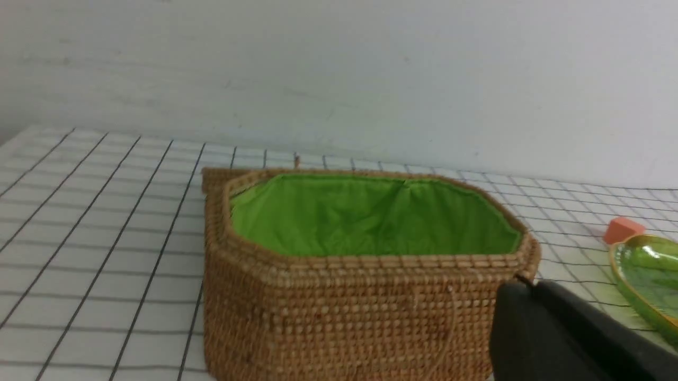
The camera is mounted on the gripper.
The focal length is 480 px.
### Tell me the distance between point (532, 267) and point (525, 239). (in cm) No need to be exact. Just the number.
3

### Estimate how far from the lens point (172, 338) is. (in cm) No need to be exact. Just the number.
39

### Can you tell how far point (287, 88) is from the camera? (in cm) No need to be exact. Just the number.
76

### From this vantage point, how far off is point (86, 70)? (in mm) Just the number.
707

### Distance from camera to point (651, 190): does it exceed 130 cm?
No.

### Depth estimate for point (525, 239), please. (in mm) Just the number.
392

